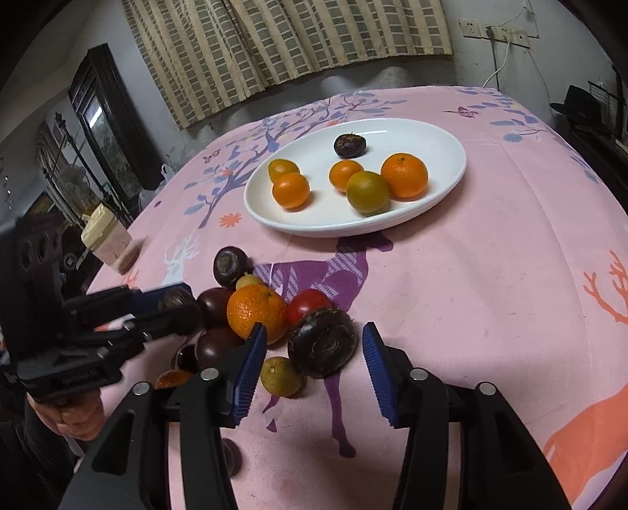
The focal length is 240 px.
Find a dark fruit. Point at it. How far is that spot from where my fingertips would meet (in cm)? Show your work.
Where the fingertips would meet: pixel (317, 333), depth ≈ 12.9 cm
Dark fruit: pixel (324, 340), depth ≈ 12.2 cm
Ahead = object depth − fingertip depth = 12.2 − 12.9 = -0.7 cm
Right of the fingertips ≈ 0.3 cm
Down from the fingertips ≈ 0.2 cm
Straight-line distance = √(ahead² + right² + down²) = √((-0.7)² + 0.3² + 0.2²) = 0.8 cm
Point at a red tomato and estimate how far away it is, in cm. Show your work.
Position in the image: (310, 300)
Opposite edges: (287, 313), (325, 295)
Size in pixels = √((325 − 287)² + (313 − 295)²) = 42 px
Physical size ≈ 2.7 cm
Distance = focal length × physical size ÷ size in pixels = 240 × 2.7 ÷ 42 = 15.4 cm
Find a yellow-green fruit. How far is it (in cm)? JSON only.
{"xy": [251, 277], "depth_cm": 19.2}
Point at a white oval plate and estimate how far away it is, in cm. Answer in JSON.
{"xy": [328, 215], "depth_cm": 23.2}
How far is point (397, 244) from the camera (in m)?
0.184
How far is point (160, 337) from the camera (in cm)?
11.9
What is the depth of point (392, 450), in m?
0.096
